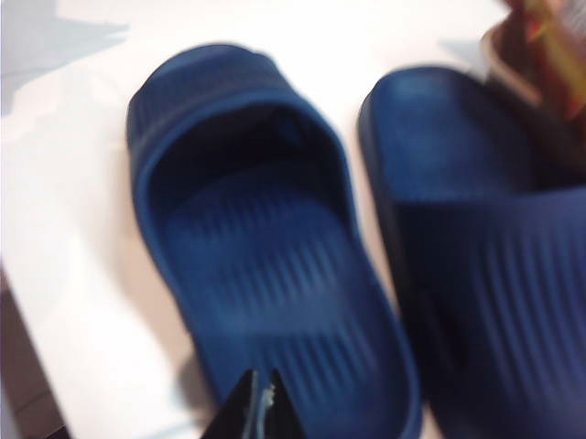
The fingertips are 0.102 metres off the table.
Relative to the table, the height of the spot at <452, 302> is 0.044 metres.
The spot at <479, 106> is 0.028 metres above the table.
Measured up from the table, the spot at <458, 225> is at 0.062 metres.
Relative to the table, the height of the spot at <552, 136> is 0.041 metres.
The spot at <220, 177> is 0.016 metres above the table.
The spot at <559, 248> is 0.072 metres above the table.
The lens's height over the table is 0.203 metres.
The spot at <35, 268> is 0.000 metres above the table.
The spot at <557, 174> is 0.033 metres above the table.
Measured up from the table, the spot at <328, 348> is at 0.021 metres.
